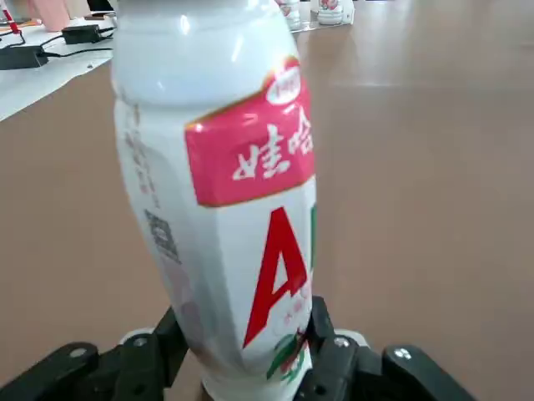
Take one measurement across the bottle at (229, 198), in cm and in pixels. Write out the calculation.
Real size ≈ 4.8 cm
Opposite edges: (131, 205), (315, 192)
Size in pixels = √((315 − 131)² + (205 − 192)²) = 184 px
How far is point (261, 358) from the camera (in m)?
0.111
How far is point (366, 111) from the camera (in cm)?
42.1
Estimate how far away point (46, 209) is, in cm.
29.8
